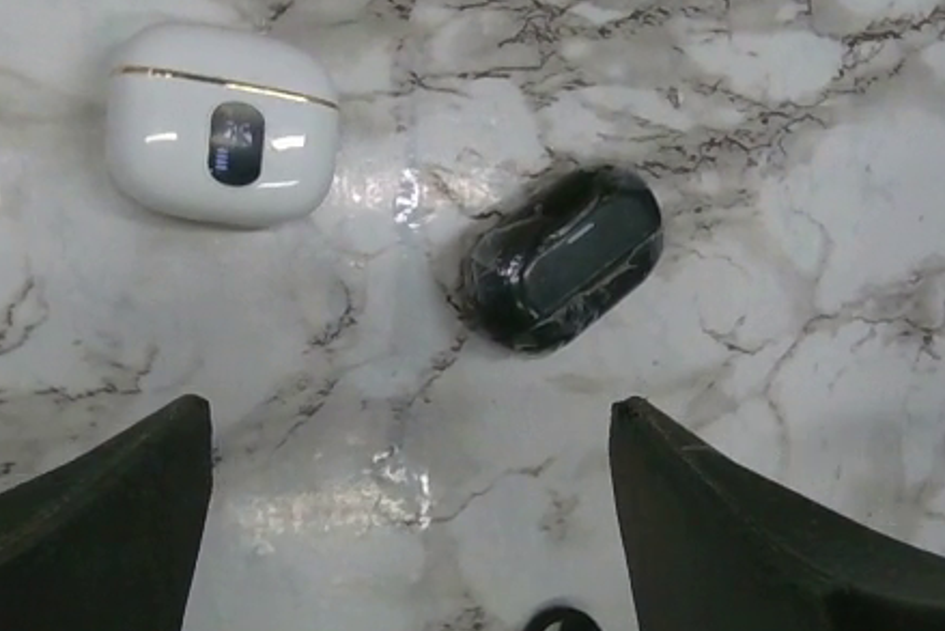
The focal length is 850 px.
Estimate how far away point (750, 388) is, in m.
0.297
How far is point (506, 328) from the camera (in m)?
0.230
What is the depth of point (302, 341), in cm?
22.4
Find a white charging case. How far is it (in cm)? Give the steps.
Pixel: (222, 130)
Edge pixels: (109, 110), (337, 142)
Size in the image = sqrt((337 - 109)**2 + (142 - 110)**2) = 230 px
Real size ~ 5.2 cm
Depth = focal length * real size / size in the image = 850 * 5.2 / 230 = 19.2 cm
